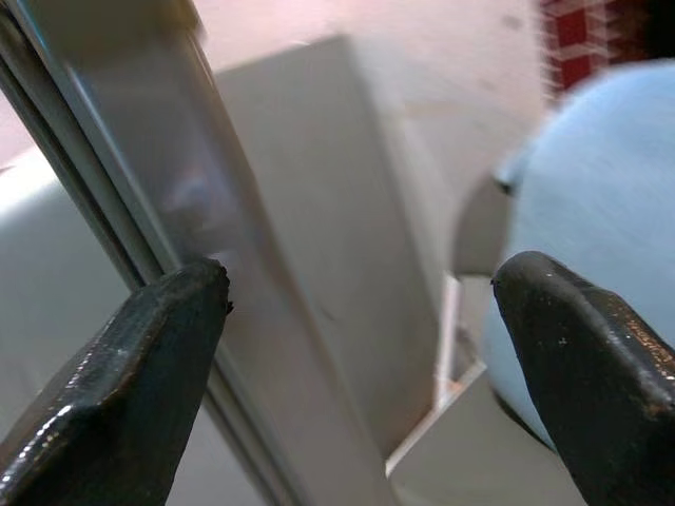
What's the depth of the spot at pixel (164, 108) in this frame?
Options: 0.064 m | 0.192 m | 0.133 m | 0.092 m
0.092 m
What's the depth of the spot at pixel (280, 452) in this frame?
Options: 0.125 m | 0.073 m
0.125 m
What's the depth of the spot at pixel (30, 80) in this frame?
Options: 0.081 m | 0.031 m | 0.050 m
0.081 m
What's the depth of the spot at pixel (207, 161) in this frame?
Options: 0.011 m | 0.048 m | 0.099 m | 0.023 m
0.099 m
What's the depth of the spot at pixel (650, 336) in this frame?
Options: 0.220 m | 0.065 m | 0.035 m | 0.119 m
0.065 m
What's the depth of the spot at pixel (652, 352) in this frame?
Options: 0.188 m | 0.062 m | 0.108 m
0.062 m
